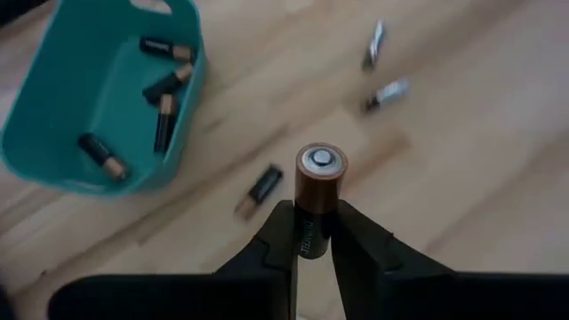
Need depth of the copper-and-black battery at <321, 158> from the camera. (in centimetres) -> 8.1 centimetres or so.
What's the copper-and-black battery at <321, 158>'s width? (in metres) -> My estimate is 0.013 metres.
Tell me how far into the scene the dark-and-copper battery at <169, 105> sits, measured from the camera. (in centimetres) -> The dark-and-copper battery at <169, 105> sits about 23.7 centimetres away.
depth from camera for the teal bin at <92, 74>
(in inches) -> Close to 9.4 inches.
